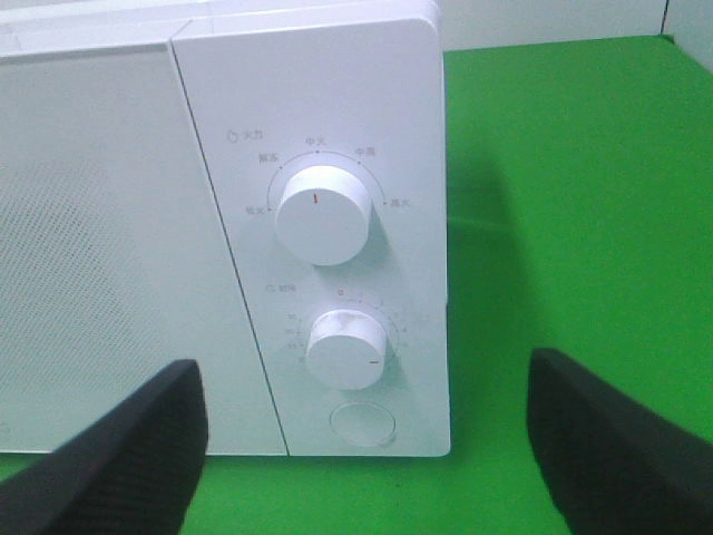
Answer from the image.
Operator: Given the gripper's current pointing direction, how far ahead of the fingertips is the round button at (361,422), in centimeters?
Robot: 14.7 centimeters
